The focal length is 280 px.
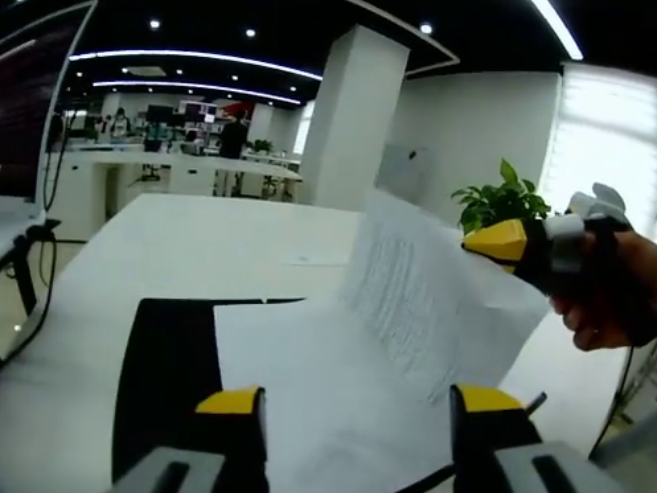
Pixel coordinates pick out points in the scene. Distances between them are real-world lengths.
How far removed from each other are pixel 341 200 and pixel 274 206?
7.003 feet

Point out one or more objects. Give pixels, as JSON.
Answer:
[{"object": "page", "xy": [401, 295]}]

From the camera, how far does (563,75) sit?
5.299ft

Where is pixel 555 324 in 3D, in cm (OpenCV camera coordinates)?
(55.7, 18.8, 49.7)

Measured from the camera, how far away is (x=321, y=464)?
0.549 feet

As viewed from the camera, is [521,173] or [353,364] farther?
[521,173]

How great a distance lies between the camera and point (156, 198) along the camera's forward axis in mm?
830

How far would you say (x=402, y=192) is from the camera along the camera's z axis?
11.535 feet

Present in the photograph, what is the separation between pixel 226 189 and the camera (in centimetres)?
457.5

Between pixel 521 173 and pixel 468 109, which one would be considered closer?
pixel 521 173

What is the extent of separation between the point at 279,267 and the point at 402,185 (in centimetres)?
326.8

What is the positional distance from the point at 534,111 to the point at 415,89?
2075mm

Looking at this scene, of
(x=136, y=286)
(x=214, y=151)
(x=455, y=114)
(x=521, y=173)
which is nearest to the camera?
(x=136, y=286)

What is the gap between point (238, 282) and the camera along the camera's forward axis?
433mm

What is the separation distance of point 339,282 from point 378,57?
3.049 m

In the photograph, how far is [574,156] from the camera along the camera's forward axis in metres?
1.663

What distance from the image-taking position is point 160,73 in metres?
4.545

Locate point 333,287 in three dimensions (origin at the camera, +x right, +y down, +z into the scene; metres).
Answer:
(0.009, 0.072, 0.486)
